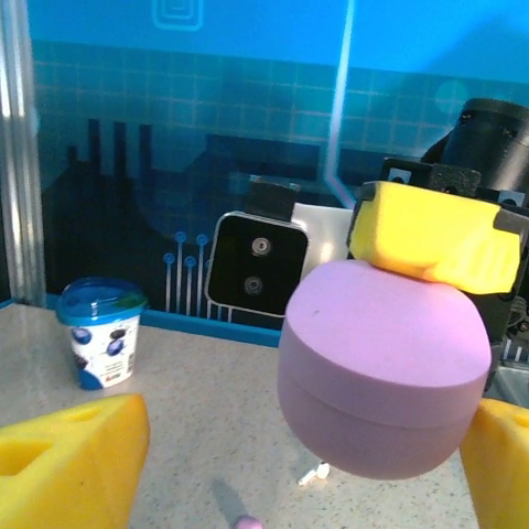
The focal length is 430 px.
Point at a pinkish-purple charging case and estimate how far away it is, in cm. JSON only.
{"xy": [386, 355], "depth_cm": 7.7}
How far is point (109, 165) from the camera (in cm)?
68.5
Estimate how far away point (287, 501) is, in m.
0.370
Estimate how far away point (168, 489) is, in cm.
36.9
